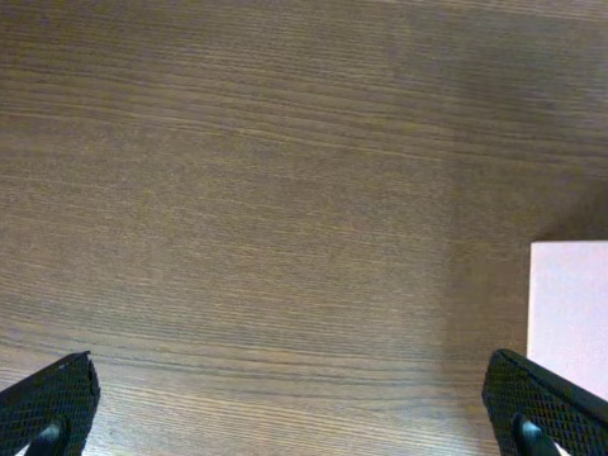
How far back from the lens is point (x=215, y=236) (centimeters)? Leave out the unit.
28
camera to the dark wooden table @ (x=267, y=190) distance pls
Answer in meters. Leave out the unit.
0.28
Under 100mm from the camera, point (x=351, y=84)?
no
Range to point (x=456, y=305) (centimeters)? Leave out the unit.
27
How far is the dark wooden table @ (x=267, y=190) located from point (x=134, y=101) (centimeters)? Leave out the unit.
11
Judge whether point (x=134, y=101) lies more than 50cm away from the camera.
no
